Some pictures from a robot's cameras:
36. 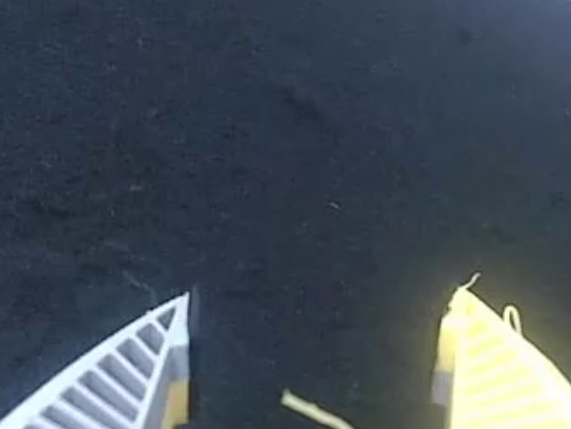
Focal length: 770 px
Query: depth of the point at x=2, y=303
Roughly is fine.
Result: 215 mm
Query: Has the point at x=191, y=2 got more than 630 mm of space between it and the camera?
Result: Nope
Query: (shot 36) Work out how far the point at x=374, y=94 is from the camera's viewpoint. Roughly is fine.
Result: 332 mm
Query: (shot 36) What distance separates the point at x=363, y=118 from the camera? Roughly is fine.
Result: 319 mm
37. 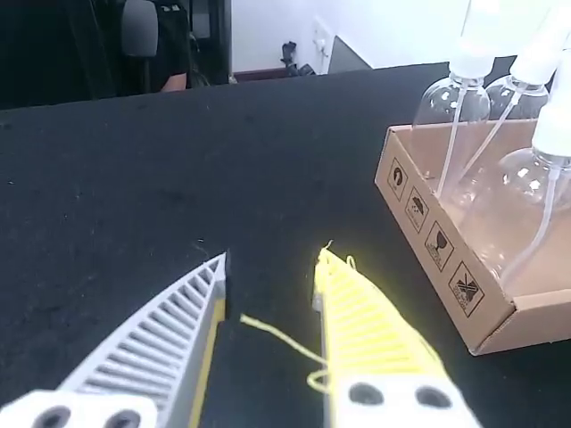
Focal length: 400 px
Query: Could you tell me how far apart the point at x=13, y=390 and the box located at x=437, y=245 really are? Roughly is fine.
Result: 217 mm
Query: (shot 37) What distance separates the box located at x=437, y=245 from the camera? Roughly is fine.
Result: 221 mm
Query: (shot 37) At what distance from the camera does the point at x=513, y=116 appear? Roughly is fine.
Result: 237 mm
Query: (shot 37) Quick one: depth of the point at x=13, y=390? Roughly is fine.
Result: 180 mm
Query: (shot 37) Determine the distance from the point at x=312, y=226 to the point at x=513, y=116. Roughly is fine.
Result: 134 mm
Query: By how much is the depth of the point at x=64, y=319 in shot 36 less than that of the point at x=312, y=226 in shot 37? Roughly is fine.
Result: 42 mm
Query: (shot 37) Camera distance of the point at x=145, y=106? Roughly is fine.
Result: 345 mm
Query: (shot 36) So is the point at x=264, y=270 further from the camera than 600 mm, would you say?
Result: Nope
